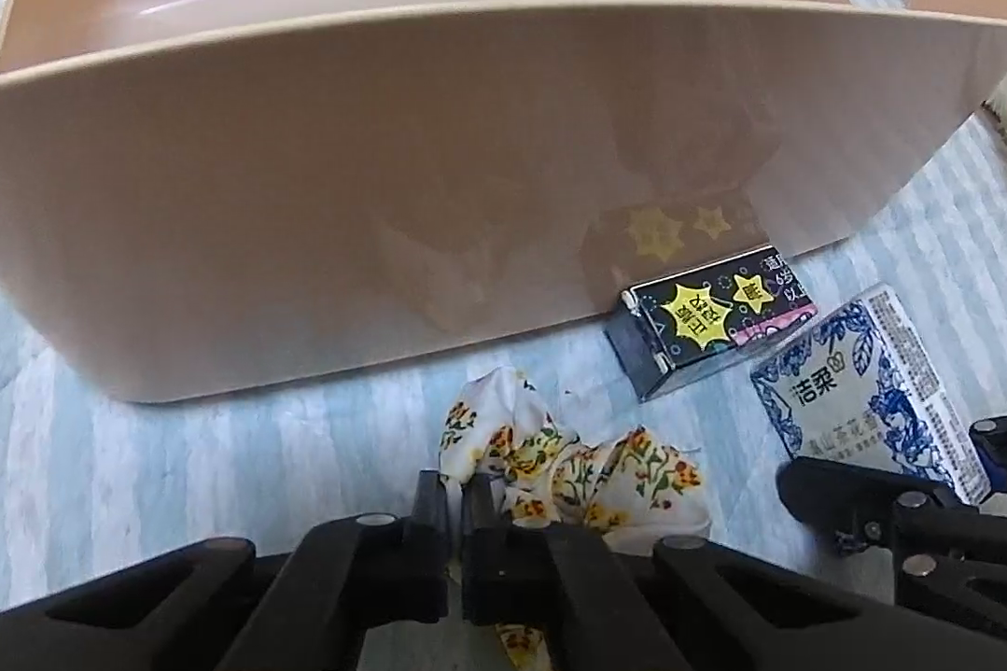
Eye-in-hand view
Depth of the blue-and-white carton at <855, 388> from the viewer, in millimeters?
152 millimeters
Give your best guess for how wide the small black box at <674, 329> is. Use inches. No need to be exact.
1 inch
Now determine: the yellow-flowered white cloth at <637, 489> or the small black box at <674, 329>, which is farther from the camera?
The small black box
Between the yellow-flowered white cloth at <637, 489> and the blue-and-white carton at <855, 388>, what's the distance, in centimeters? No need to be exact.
7 centimeters
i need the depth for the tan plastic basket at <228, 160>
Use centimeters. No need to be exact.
8 centimeters
